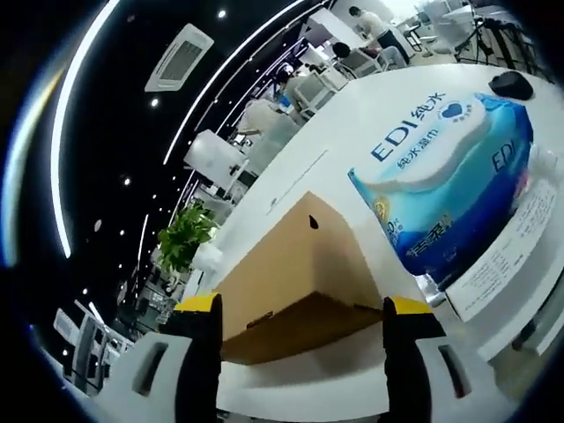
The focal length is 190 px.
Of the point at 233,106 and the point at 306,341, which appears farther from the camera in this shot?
the point at 233,106

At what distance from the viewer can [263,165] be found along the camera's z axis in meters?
1.405

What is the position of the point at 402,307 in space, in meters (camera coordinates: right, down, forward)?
(0.057, 0.049, 0.079)

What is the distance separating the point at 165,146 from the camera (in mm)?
3342

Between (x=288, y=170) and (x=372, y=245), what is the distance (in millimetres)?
518

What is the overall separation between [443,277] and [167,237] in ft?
2.889

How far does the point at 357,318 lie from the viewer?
14.3 cm

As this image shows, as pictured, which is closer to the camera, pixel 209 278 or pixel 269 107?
pixel 209 278

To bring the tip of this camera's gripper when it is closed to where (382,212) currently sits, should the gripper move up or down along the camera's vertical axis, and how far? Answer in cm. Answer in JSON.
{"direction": "up", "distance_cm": 5.7}

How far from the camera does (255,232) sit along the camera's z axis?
59.0 cm

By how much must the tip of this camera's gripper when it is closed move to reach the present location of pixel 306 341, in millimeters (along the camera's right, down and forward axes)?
(0, 82, 40)

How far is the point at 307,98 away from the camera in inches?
79.60

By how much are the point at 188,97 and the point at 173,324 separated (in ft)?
14.078

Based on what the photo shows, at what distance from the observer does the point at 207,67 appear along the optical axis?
97.06 inches

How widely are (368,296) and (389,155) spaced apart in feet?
0.413

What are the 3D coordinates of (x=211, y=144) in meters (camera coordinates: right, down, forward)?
(-2.395, -1.984, 4.576)

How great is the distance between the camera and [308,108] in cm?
210.8

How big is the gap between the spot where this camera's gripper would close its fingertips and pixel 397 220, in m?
0.080

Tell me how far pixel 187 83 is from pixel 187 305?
3.986 m

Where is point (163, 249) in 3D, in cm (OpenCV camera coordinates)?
(-59.7, 15.6, 67.0)

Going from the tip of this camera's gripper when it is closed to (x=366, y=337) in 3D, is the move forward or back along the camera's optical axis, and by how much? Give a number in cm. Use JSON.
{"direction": "forward", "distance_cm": 2.5}

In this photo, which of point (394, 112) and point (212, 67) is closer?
point (394, 112)

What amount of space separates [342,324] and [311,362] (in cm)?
9.1

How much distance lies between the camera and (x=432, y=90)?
10.20 inches

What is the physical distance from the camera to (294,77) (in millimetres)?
1936

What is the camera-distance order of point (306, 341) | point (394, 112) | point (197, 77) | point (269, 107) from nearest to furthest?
point (306, 341) < point (394, 112) < point (269, 107) < point (197, 77)

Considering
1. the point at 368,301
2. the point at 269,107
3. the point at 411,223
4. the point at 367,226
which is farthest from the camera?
the point at 269,107
